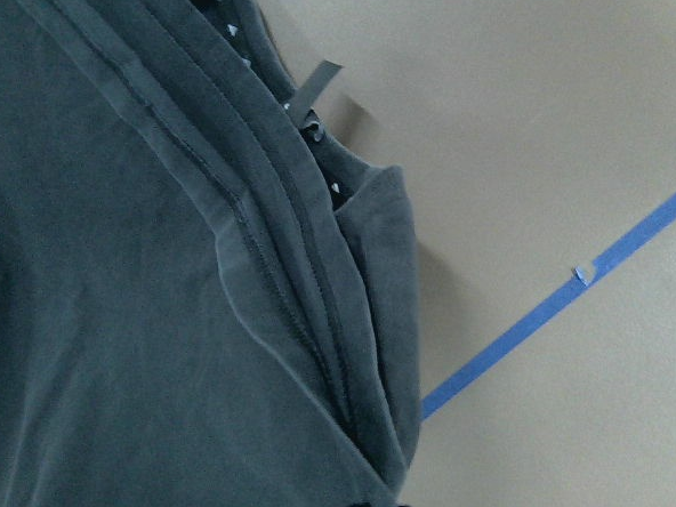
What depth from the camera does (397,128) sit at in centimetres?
28.5

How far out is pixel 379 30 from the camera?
0.919 feet

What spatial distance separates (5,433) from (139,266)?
0.151 m

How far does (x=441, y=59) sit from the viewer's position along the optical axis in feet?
0.907

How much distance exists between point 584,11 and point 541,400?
20.2cm

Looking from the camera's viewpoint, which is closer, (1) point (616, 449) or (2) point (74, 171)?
(1) point (616, 449)

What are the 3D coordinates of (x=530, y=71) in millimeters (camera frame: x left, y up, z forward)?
(-98, 93, 269)

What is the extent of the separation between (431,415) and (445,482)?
0.137 ft

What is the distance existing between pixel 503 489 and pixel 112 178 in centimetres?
29.3

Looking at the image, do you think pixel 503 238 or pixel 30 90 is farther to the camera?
pixel 30 90

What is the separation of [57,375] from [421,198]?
25.9 centimetres

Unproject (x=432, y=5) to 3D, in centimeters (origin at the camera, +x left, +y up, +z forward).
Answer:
(-4.9, 12.9, 27.4)

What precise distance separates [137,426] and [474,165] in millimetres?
256

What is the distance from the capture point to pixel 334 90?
0.288 metres

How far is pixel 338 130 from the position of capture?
0.953ft

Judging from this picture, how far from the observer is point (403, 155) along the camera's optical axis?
28.6 cm

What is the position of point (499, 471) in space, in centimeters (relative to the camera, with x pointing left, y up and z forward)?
(-9.2, -12.3, 30.0)

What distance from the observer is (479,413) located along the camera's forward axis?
29.7cm

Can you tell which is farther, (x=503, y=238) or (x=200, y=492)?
(x=200, y=492)

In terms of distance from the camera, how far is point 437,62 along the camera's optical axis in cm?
27.7

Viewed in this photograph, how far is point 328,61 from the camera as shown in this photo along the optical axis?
28.7 cm
